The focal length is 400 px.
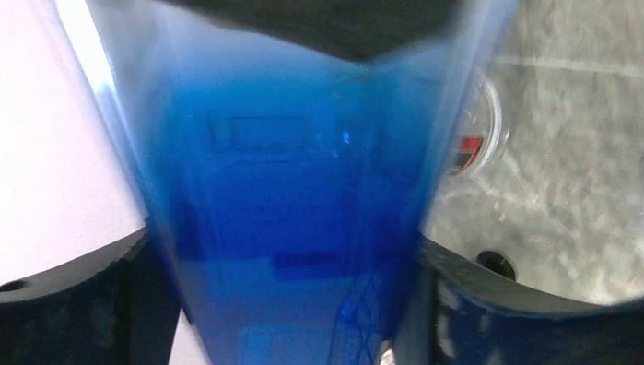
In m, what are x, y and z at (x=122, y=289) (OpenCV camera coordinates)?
(-0.038, 0.020, 0.073)

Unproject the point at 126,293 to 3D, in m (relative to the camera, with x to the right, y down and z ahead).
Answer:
(-0.035, 0.020, 0.070)

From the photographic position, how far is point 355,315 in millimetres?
116

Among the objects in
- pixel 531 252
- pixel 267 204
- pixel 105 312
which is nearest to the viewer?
pixel 105 312

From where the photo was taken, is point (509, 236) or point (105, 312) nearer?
point (105, 312)

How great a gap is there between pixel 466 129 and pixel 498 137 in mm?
37

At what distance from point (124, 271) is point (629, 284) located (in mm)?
294

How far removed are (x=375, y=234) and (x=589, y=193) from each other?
0.233 metres

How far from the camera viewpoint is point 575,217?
28.3 centimetres

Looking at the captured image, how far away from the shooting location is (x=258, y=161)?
90mm

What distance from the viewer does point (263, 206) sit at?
96 millimetres

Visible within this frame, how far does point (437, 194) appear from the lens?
404 millimetres

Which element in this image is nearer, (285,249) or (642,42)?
(285,249)

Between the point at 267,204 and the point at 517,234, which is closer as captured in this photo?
the point at 267,204

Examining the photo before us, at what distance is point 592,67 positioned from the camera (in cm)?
26.2

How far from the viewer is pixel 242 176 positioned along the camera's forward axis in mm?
91

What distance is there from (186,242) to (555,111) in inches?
11.10

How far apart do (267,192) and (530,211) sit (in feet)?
0.920

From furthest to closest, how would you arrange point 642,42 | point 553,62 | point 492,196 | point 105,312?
point 492,196
point 553,62
point 642,42
point 105,312

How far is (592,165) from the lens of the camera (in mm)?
269

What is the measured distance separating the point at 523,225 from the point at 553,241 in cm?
2.5

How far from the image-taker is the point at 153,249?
0.100 m

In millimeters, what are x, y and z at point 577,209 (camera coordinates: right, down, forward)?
(175, 18, 282)
